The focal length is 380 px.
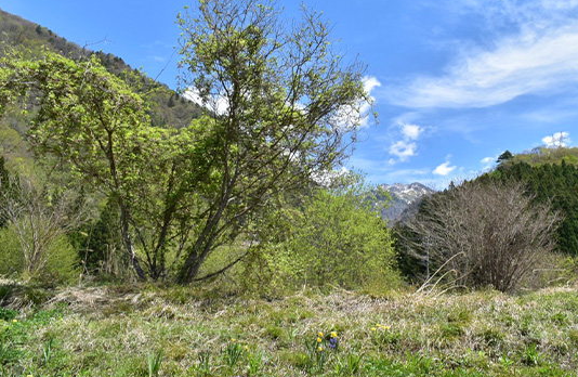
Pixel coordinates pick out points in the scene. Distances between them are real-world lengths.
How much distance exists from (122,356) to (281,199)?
5022mm

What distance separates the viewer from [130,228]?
8.82 meters

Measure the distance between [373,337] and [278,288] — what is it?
334 centimetres

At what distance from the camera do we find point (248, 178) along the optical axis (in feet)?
27.0

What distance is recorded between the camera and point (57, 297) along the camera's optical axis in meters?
6.32

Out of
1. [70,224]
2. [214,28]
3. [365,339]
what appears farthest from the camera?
[70,224]

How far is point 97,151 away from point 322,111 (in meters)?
4.53

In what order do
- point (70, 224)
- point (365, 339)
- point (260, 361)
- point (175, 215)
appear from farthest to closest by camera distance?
point (70, 224)
point (175, 215)
point (365, 339)
point (260, 361)

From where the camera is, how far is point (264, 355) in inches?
148

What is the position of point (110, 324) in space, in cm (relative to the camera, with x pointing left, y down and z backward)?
(221, 170, -495)

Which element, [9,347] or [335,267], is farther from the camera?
[335,267]

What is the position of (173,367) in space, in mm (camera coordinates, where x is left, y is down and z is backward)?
(1020, 1602, -3499)

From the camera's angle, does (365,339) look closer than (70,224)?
Yes

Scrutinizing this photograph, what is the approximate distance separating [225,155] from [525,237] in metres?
6.65

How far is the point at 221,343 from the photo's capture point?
4.23 metres

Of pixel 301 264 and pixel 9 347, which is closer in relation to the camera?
pixel 9 347

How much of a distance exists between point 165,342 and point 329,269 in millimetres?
11890

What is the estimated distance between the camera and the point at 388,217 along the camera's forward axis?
799 inches

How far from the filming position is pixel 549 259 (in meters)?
15.0

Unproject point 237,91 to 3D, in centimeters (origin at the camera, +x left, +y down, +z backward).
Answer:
(97, -187, -736)

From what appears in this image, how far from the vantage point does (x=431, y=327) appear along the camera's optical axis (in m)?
4.22

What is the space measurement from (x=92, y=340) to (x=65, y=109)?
4536 millimetres

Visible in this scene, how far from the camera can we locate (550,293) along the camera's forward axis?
624 cm
